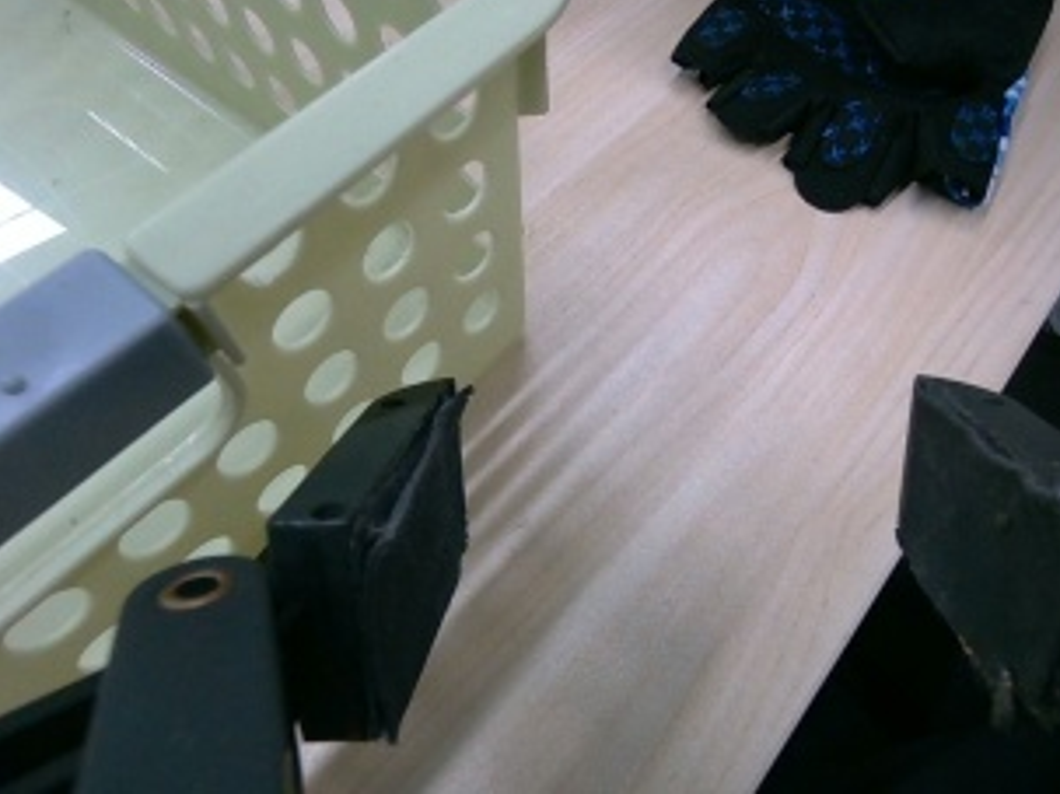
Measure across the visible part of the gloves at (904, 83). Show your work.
True span: about 8.3 cm
Edge pixels: (701, 83), (1023, 83)
Span in pixels = 1023 - 701 = 322 px
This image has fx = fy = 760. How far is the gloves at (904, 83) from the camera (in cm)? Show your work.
Depth = focal length * true span / span in pixels = 760 * 8.3 / 322 = 19.6 cm
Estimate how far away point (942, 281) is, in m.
0.17
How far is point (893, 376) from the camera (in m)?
0.16
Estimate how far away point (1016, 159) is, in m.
0.20
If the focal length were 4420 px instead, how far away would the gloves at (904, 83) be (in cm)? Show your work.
Depth = focal length * true span / span in pixels = 4420 * 8.3 / 322 = 113.9 cm
